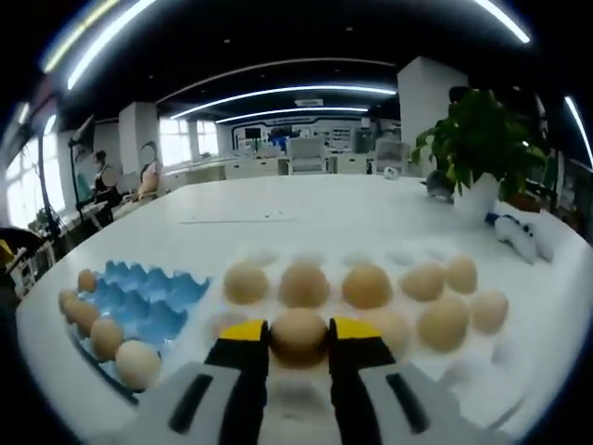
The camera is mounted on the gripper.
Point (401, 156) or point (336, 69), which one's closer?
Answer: Point (401, 156)
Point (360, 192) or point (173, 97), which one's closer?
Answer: Point (360, 192)
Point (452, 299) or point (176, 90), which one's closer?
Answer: Point (452, 299)
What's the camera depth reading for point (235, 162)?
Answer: 2.46 meters
